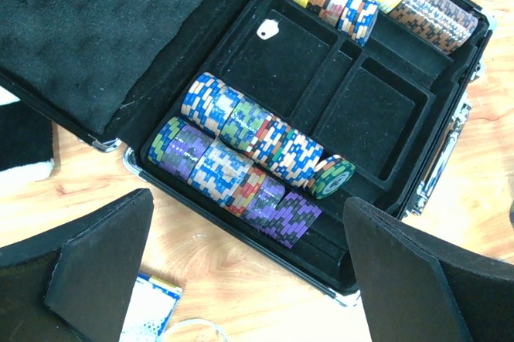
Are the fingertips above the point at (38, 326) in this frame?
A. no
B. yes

B. yes

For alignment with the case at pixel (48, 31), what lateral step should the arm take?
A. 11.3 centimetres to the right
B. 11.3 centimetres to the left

B. 11.3 centimetres to the left

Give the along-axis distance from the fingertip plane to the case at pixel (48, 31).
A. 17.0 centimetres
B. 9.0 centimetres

B. 9.0 centimetres

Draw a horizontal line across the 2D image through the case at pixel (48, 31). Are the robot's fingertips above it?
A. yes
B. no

B. no

